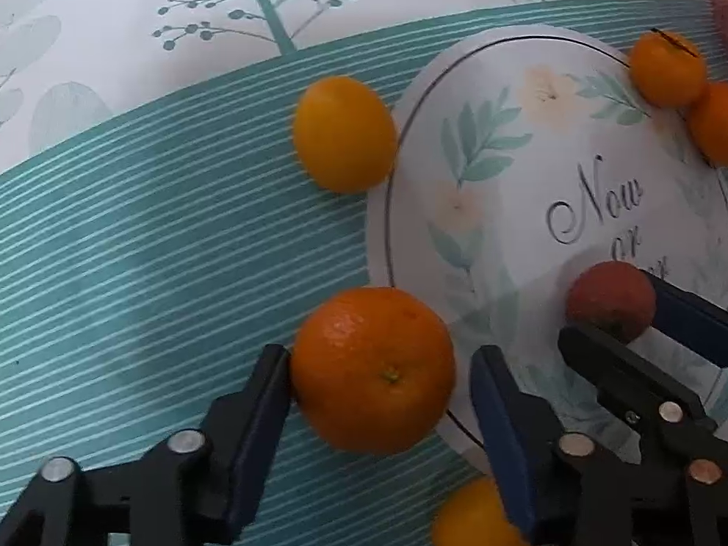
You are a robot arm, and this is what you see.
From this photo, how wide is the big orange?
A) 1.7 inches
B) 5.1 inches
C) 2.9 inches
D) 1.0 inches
A
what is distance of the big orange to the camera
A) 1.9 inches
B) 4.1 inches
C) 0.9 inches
B
